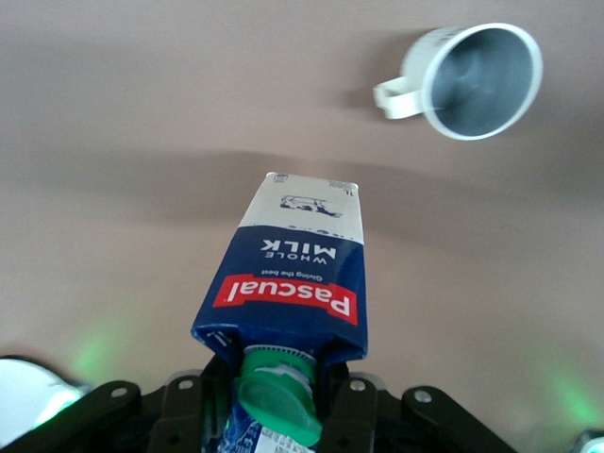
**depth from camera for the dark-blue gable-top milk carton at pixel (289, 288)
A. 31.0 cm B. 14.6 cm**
B

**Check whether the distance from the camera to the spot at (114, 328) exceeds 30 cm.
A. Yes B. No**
A

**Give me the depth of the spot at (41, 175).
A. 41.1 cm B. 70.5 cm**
A

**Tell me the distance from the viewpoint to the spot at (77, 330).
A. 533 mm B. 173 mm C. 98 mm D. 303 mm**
A

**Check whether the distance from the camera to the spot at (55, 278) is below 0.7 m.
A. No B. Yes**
B

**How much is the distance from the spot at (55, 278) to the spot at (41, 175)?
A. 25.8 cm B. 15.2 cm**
B

